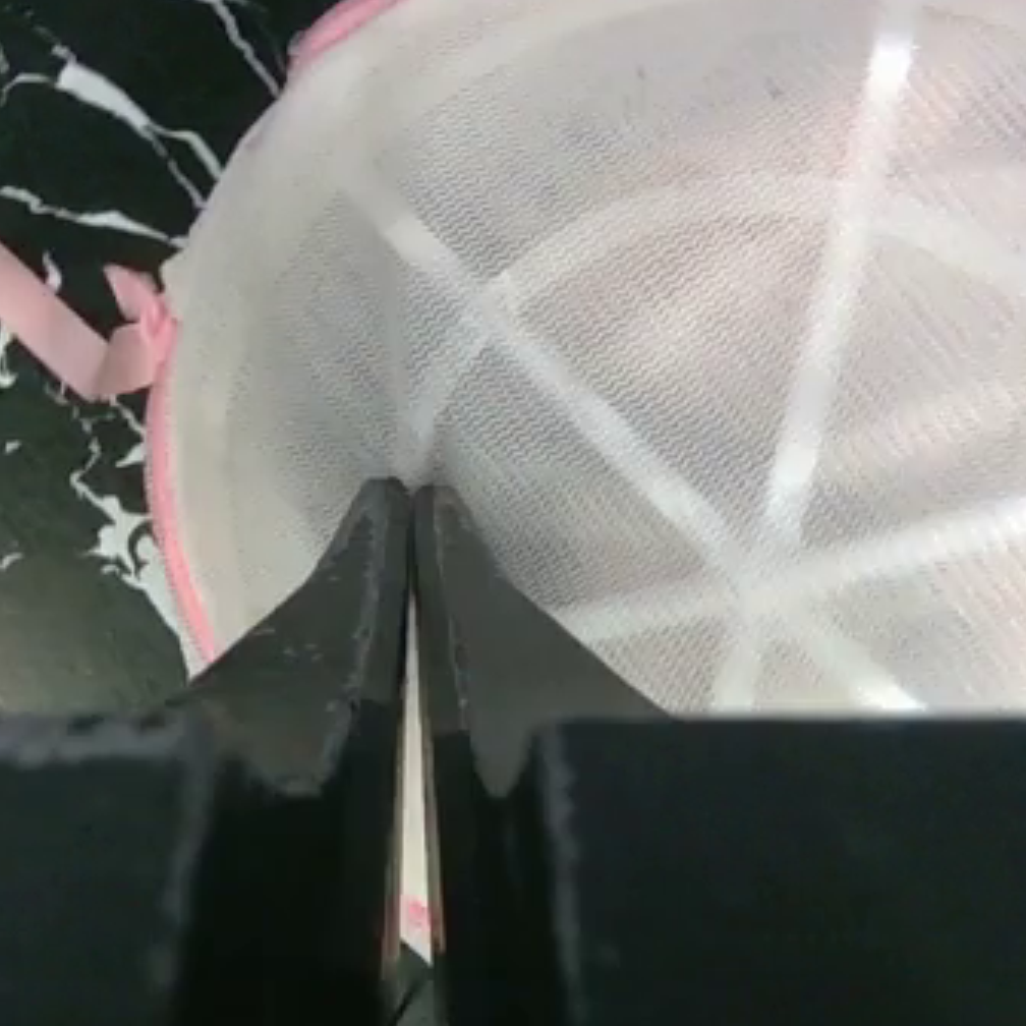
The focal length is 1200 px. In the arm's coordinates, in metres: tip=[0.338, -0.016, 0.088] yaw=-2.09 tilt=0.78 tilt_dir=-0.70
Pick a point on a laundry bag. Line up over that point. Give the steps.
Laundry bag: pixel (874, 316)
Spot straight below the gripper: (381, 478)
Offset right in the image ≈ 0.065 m
Offset up in the image ≈ 0.022 m
Image right, in the arm's axes = (cos(yaw), sin(yaw)) = (cos(-2.09), sin(-2.09)) = (-0.496, -0.868)
Image up, in the arm's axes = (-sin(yaw), cos(yaw)) = (0.868, -0.496)
Move = offset right × image right + offset up × image up = 0.065 × (-0.496, -0.868) + 0.022 × (0.868, -0.496) = (-0.013, -0.067) m
New position = tip + move = (0.338, -0.016) + (-0.013, -0.067) = (0.325, -0.083) m
Length of the move = √((-0.013)² + (-0.067)²) = 0.068 m
Lined up before the move (within 0.02 m)? 0.068 ≥ 0.02, so no
